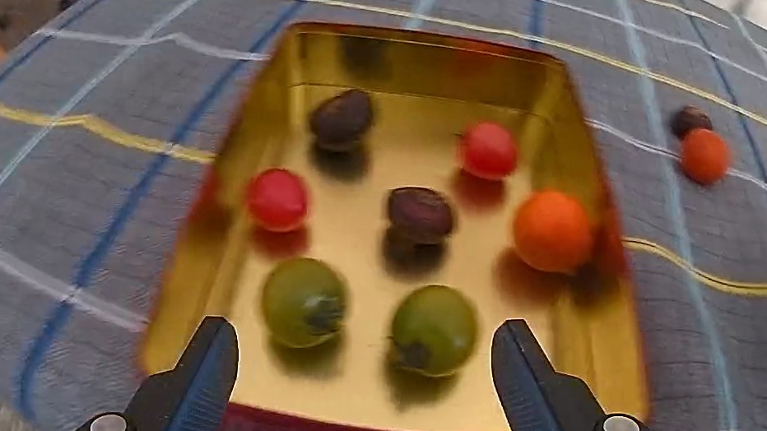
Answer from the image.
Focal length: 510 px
distance the dark brown fruit seen at column 339, row 125 and the orange fruit seen at column 554, row 233
Reply in plain English.

12.7 centimetres or so.

How wide should I open the fingers to get around the dark brown fruit seen at column 339, row 125? Reply in plain English.

Around 3.6 centimetres, I'd say.

please estimate depth for the dark brown fruit seen at column 339, row 125
Reply in plain English.

The camera is 27.4 centimetres from the dark brown fruit seen at column 339, row 125.

